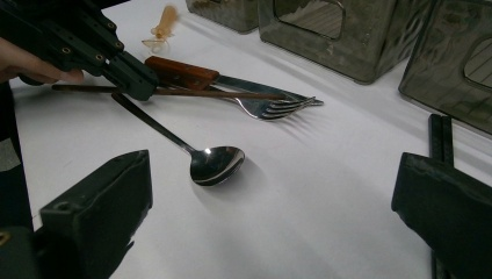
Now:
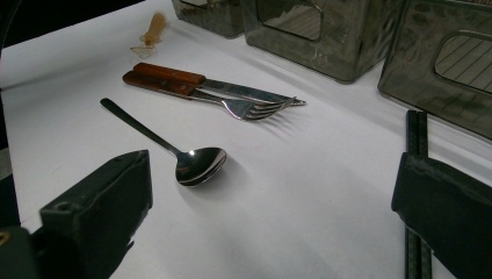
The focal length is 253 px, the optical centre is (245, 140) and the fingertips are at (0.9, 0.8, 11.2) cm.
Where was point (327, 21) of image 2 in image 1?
[349, 19]
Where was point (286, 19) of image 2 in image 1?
[300, 15]
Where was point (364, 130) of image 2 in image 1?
[385, 134]
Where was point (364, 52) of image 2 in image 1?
[386, 52]
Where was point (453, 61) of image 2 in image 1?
[476, 63]
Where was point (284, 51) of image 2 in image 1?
[300, 49]
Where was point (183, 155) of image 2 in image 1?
[198, 153]
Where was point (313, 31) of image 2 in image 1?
[330, 29]
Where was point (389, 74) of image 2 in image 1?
[411, 76]
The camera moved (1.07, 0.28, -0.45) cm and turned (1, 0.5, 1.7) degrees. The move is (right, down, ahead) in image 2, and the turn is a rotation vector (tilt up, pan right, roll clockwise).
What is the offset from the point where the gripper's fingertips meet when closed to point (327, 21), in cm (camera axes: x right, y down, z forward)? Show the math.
Same point in image 1: (349, 19)
Lens distortion: small
With the camera's turn undone = (349, 19) rotated by (-1, -0.5, -1.7) degrees = (342, 22)
Disparity in x = 342 - 327 = 15 px
Pixels from centre = 342 - 245 = 97 px
Depth = (focal length × move right - pixels from centre × move ahead) / disparity = (253 × 1.07 - 97 × (-0.45)) / 15 = (270.71 - (-43.65)) / 15 = 314.36 / 15 = 21.0 cm
Right of the camera ≈ 6.9 cm
Down from the camera ≈ -10.0 cm
Offset = (right, down, depth) - fingertips = (6.9, -10.0, 21.0) - (0.9, 0.8, 11.2) = (6.0, -10.8, 9.8) cm
Is that point where the fingertips would close? no
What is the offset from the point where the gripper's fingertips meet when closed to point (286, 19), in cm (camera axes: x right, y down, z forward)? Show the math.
Same point in image 1: (300, 15)
Lens distortion: small
With the camera's turn undone = (300, 15) rotated by (-1, -0.5, -1.7) degrees = (294, 19)
Disparity in x = 294 - 286 = 8 px, too small to triangulate
Estimated depth ≈ 23.9 cm
Right of the camera = (x - centre x) × depth / focal length = (286 - 245) × 23.9 / 253 = 3.9 cm
Down from the camera = (y - centre y) × depth / focal length = (19 - 140) × 23.9 / 253 = -11.4 cm
Offset = (right, down, depth) - fingertips = (3.9, -11.4, 23.9) - (0.9, 0.8, 11.2) = (3.0, -12.2, 12.7) cm
Is that point where the fingertips would close? no
